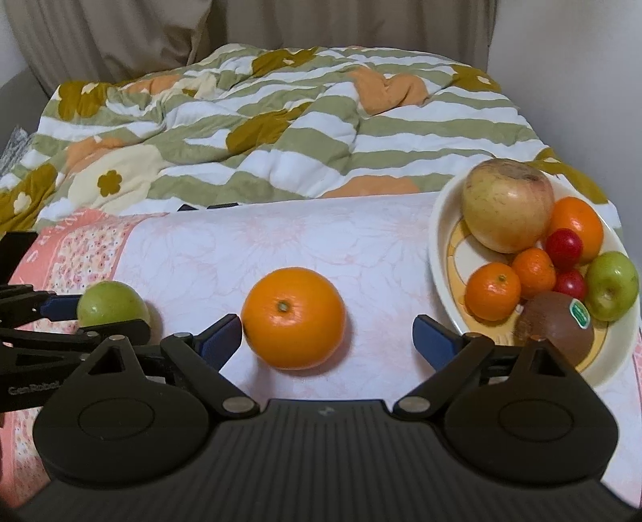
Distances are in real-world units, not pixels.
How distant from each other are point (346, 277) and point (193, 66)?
111.8cm

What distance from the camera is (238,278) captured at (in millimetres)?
210

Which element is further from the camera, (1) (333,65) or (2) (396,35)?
(2) (396,35)

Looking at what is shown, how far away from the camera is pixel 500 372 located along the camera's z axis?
7.7 centimetres

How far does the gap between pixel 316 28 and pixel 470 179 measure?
46.98 inches

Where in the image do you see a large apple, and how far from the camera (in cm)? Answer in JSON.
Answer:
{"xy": [506, 205], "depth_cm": 16.3}

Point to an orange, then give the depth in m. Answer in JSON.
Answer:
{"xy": [295, 317], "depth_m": 0.145}

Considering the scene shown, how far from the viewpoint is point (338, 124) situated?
0.580 meters

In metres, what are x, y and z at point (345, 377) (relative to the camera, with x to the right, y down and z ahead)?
(0.012, 0.078, 0.167)

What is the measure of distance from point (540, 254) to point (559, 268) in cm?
2.2

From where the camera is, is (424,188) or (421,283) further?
(424,188)

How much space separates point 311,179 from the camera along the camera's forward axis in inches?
19.94

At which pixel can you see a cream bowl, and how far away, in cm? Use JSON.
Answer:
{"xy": [441, 257], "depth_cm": 18.4}

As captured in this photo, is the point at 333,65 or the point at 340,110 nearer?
the point at 340,110

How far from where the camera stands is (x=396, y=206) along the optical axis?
251 millimetres

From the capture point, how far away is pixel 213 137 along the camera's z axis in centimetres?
61.4

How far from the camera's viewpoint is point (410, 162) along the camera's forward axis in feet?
1.771

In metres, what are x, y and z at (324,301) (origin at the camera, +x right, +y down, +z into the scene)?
(0.000, 0.028, 0.151)

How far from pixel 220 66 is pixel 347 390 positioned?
3.499 ft

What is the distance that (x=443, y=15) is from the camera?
0.912 m
